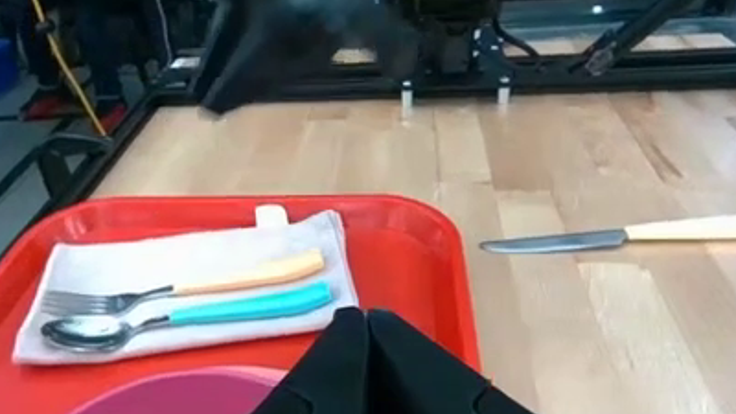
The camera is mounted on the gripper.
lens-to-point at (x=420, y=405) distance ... 7.0 cm
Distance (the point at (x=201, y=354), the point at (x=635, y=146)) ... 44.4 cm
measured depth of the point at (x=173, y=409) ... 26.2 cm
